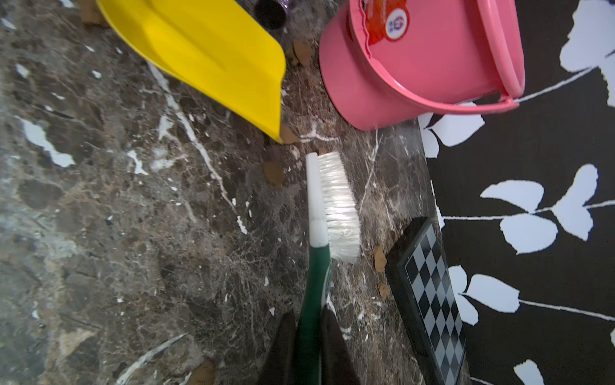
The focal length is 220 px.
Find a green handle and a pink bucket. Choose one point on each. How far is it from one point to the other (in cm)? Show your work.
Green handle: pixel (319, 271), depth ≈ 10.0 cm
Pink bucket: pixel (440, 48), depth ≈ 19.2 cm
Difference across the image ≈ 19.4 cm
Depth difference = 19.2 - 10.0 = 9.2 cm
Distance = √(difference across the image² + depth difference²) = √(19.4² + 9.2²) = 21.5 cm
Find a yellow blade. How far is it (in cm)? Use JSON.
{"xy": [201, 39], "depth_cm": 11.0}
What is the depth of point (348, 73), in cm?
25.9
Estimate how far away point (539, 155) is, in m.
0.394
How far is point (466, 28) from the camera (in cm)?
17.3
